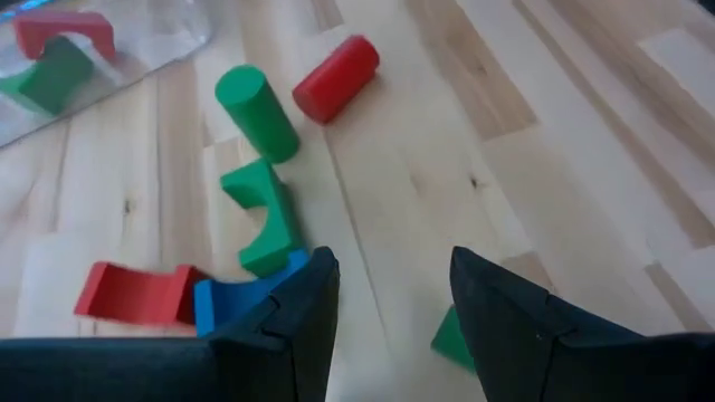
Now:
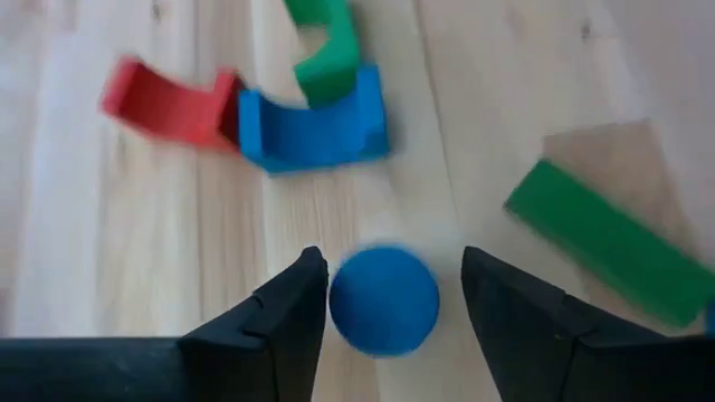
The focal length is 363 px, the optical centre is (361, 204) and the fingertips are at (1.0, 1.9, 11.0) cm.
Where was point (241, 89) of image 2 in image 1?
[197, 279]
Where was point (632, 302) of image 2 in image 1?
out of view
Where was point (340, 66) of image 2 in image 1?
[274, 249]
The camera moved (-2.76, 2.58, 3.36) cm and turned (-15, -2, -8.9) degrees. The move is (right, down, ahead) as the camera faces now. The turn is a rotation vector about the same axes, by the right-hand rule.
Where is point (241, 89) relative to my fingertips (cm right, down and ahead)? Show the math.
Match in image 1: (197, 279)
Lens distortion: small
Without the rotation = (197, 279) rotated by (15, 2, 8.9) degrees = (212, 158)
Parallax in y = 158 - 89 = 69 px
Pixels from centre = 158 - 204 = -46 px
Depth = (focal length × move down - pixels from centre × move ahead) / parallax = (363 × 2.58 - (-46) × 3.36) / 69 = (936.54 - (-154.56)) / 69 = 1091.1 / 69 = 15.8 cm
Right of the camera = (x - centre x) × depth / focal length = (241 - 361) × 15.8 / 363 = -5.2 cm
Down from the camera = (y - centre y) × depth / focal length = (89 - 204) × 15.8 / 363 = -5.0 cm
Offset = (right, down, depth) - fingertips = (-5.2, -5.0, 15.8) - (1.0, 1.9, 11.0) = (-6.2, -6.9, 4.8) cm
Between the fingers? no
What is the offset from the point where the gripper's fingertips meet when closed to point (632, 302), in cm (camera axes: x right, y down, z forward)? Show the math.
Match in image 1: out of view, so can't triangulate
Estimated depth ≈ 13.3 cm
Right of the camera ≈ 10.1 cm
Down from the camera ≈ 3.6 cm
Offset = (right, down, depth) - fingertips = (10.1, 3.6, 13.3) - (1.0, 1.9, 11.0) = (9.1, 1.7, 2.3) cm
Between the fingers? no
